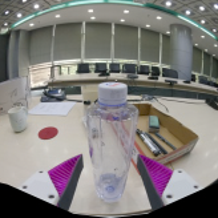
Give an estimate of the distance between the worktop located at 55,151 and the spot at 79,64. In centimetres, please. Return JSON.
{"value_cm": 480.4}
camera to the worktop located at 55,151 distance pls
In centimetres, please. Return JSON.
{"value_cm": 34.0}
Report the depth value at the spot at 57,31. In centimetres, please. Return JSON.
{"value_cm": 401.4}
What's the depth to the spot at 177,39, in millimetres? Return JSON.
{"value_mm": 3302}
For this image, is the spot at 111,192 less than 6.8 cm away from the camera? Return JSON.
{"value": false}
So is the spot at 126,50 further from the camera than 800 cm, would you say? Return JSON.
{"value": false}
